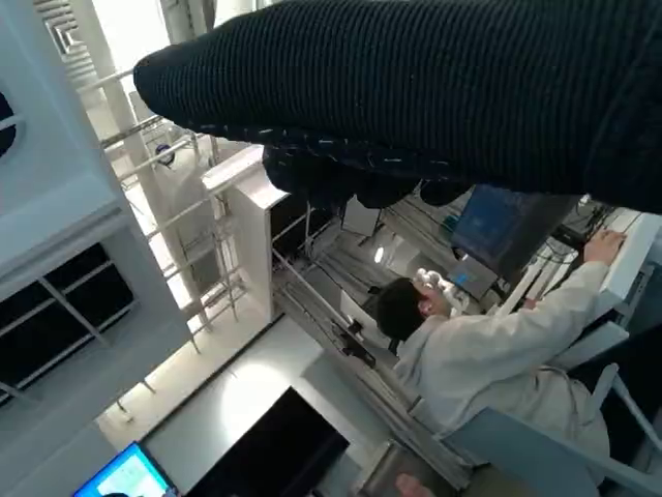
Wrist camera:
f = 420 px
The z-distance from the camera to the spot at <423, 382> is 113 cm.
Judging by eye, the spot at <207, 51> is 8 cm from the camera.
In this image, the depth of the spot at <487, 167> is roughly 6 cm.
From where the picture was taken, the spot at <546, 165> is about 6 cm away.
Measured from the camera, the spot at <475, 153> is 6 cm away.
